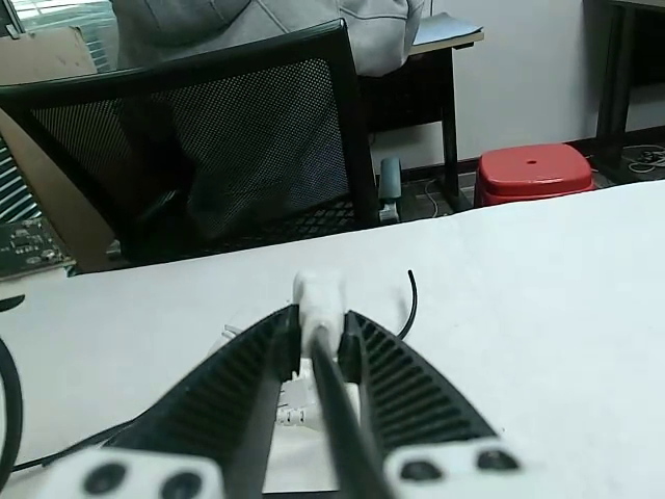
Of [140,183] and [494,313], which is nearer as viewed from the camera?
[494,313]

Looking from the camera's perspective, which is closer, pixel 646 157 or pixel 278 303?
pixel 278 303

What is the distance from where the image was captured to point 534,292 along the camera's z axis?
34.5 cm

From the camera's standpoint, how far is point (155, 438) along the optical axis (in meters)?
0.082

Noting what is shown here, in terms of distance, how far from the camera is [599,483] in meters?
0.224

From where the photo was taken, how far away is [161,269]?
48.4 cm

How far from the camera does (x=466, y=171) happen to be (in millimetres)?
1990

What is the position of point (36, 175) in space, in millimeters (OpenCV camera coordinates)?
(-501, -116, 820)

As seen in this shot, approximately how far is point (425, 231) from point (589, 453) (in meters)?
0.242

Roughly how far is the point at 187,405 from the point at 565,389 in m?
0.249

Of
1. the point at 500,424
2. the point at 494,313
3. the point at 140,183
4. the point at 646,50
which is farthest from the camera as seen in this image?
the point at 646,50

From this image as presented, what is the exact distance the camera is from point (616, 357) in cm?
28.3

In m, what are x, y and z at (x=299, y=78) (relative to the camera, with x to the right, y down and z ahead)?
(-0.032, -0.192, 0.554)

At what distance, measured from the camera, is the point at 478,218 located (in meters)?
0.447

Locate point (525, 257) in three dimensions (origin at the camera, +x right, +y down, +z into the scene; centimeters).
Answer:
(16.0, 1.2, 38.2)

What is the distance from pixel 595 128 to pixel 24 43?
1937mm

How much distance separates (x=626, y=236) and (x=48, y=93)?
61.4 cm

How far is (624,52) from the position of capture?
1.566m

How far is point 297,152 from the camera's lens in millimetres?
658

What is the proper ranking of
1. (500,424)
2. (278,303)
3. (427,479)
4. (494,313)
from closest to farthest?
(427,479) < (500,424) < (494,313) < (278,303)

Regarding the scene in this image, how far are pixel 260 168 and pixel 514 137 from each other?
5.050 feet

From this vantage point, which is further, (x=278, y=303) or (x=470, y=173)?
(x=470, y=173)

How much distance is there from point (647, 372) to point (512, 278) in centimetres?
11.3
